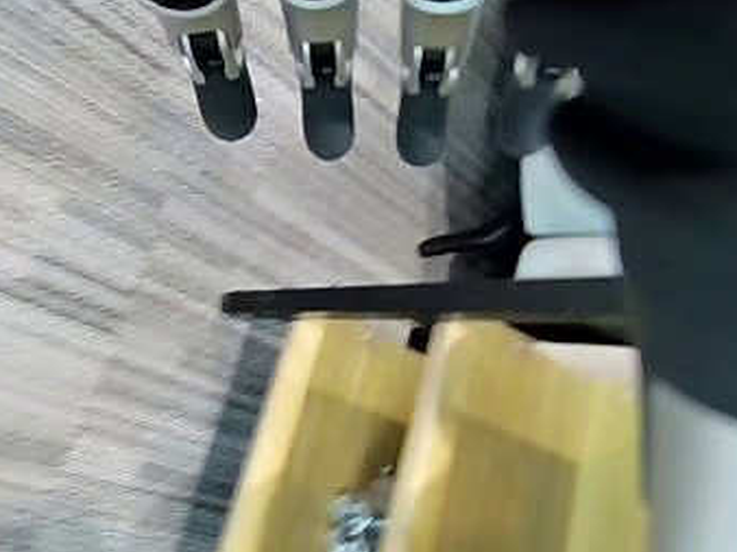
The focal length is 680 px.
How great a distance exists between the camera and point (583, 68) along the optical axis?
0.063 m

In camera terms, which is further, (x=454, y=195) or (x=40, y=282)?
(x=454, y=195)

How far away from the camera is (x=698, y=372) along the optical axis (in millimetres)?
66

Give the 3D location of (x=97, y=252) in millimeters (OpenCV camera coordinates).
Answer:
(-246, -23, 648)

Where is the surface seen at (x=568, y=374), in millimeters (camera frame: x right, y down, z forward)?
(179, 88, 599)

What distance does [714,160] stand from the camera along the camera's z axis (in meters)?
0.056

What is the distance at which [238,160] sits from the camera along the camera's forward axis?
746 mm

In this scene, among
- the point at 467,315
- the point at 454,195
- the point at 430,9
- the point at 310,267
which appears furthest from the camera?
the point at 454,195

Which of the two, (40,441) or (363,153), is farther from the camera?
(363,153)

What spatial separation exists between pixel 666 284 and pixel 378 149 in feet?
2.742

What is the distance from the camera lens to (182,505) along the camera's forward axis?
703 mm

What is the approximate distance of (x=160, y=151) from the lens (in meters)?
0.686

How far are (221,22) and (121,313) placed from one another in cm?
56.6

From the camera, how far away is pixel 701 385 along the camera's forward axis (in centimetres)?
6.7

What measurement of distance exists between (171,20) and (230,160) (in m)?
0.617

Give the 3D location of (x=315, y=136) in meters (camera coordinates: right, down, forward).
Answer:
(-0.015, -0.040, 0.197)

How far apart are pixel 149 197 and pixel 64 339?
15.1 cm

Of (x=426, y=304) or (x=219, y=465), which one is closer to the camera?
(x=426, y=304)

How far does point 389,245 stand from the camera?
2.936ft

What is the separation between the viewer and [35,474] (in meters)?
0.616

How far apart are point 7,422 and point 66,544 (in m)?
0.123

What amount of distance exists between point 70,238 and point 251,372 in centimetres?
23.1

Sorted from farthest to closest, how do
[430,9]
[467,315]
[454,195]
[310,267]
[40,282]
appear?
[454,195], [310,267], [40,282], [467,315], [430,9]
